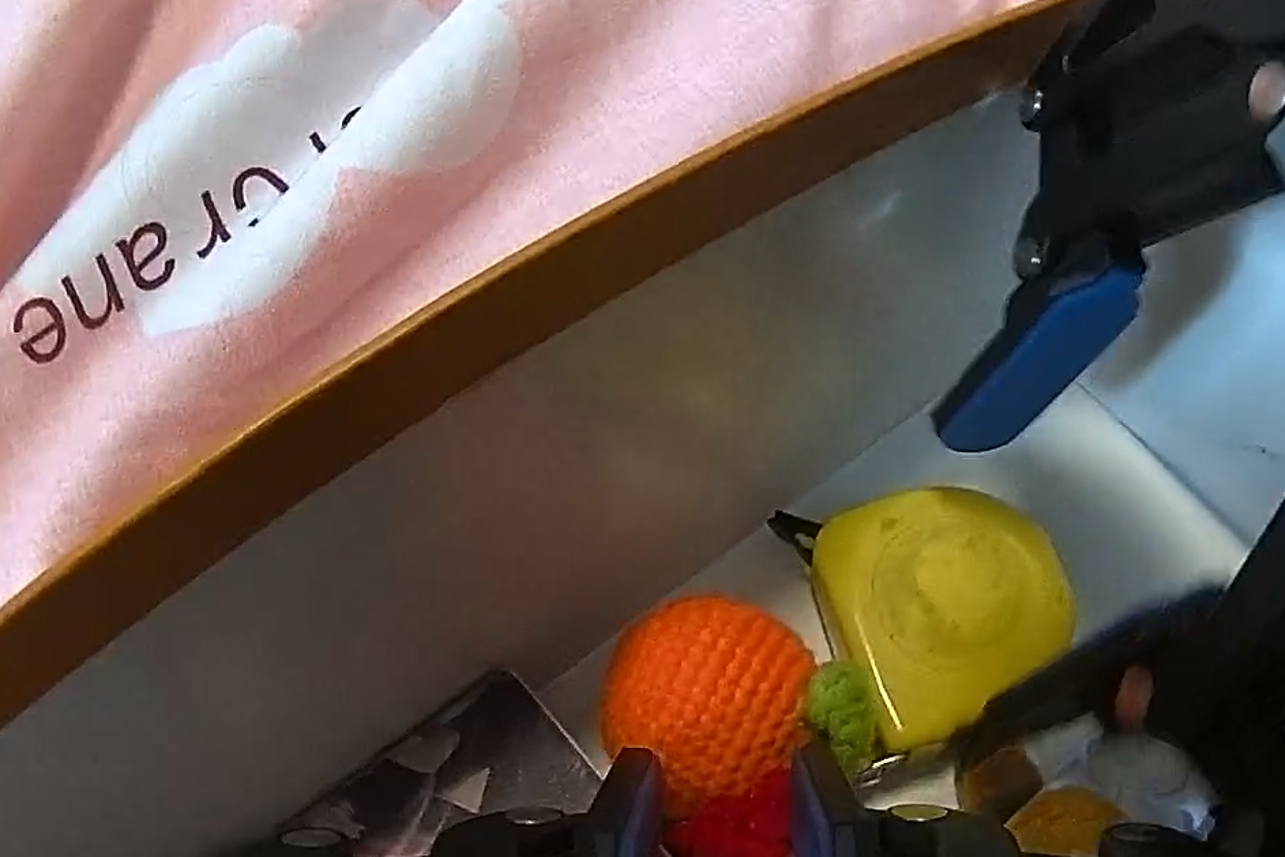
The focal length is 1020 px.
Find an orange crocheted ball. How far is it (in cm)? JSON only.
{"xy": [703, 687], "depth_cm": 16.5}
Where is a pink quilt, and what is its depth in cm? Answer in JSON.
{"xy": [263, 34], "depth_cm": 23.7}
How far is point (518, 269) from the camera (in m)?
0.12
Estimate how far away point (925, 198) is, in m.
0.17
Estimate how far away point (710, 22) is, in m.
0.26
